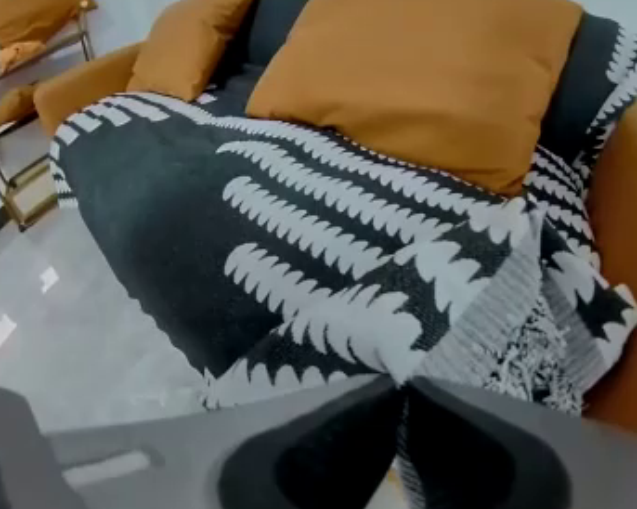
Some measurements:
What's the as-the-crow-flies distance from the orange cushion at (431, 64) to the spot at pixel (457, 179)?
(A) 8.4 centimetres
(B) 2.1 centimetres
(C) 4.2 centimetres
(D) 17.0 centimetres
(D) 17.0 centimetres
the depth at the orange cushion at (431, 64)?
(A) 63.3 centimetres
(B) 31.4 centimetres
(B) 31.4 centimetres
Give me the direct distance from the spot at pixel (331, 181) to the spot at pixel (153, 290).
(A) 25.2 centimetres
(B) 64.1 centimetres
(C) 40.2 centimetres
(D) 102.1 centimetres
(A) 25.2 centimetres
Compute the norm of the vector from the spot at pixel (309, 249) to the spot at pixel (413, 103).
(A) 8.5 centimetres
(B) 5.0 centimetres
(C) 14.3 centimetres
(D) 24.0 centimetres
(D) 24.0 centimetres
Depth estimate for the spot at pixel (457, 179), please.
(A) 55.1 centimetres
(B) 32.6 centimetres
(B) 32.6 centimetres
how far away is the spot at pixel (270, 242) from the spot at pixel (355, 155)
(A) 5.6 centimetres
(B) 3.0 centimetres
(C) 18.6 centimetres
(D) 10.2 centimetres
(C) 18.6 centimetres
Range to the spot at pixel (355, 155)?
(A) 11.7 centimetres
(B) 39.1 centimetres
(C) 21.4 centimetres
(B) 39.1 centimetres
What's the range from the camera to the spot at pixel (270, 242)?
(A) 9.0 centimetres
(B) 16.6 centimetres
(C) 30.7 centimetres
(D) 56.7 centimetres
(C) 30.7 centimetres
